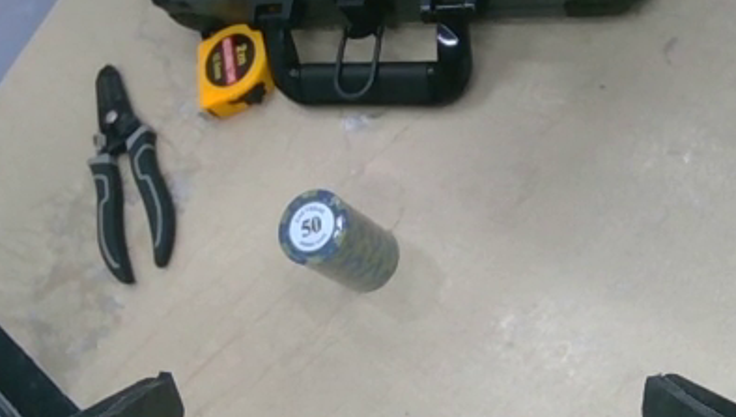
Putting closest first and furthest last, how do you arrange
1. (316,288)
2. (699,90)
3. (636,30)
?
(699,90) → (636,30) → (316,288)

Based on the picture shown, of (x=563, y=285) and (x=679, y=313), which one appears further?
(x=563, y=285)

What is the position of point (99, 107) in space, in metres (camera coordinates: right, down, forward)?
(-0.194, -0.074, 0.603)

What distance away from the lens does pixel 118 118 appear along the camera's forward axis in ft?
1.94

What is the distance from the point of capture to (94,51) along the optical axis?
0.64 meters

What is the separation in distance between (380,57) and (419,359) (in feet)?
0.63

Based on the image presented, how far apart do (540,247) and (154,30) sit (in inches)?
13.84

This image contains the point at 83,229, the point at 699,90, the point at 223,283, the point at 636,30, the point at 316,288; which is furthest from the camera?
the point at 83,229

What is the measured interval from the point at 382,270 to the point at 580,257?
0.11 meters

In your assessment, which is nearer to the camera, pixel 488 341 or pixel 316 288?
pixel 488 341

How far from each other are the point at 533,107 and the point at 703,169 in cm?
10.1

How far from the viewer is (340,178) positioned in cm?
50.2

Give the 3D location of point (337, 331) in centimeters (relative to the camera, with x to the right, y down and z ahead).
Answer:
(-1.7, 7.0, 46.9)

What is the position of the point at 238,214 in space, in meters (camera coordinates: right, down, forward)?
(-0.082, 0.003, 0.528)

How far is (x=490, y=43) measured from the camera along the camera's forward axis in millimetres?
484

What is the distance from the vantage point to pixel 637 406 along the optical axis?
0.38 meters

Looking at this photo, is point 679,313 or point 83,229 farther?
point 83,229

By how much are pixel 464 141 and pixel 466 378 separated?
136 mm

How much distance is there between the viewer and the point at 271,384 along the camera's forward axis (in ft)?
1.57

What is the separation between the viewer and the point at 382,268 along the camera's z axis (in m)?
0.45

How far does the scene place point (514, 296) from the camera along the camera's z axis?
16.87 inches

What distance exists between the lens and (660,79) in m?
0.43

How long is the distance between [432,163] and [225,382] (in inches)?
7.06
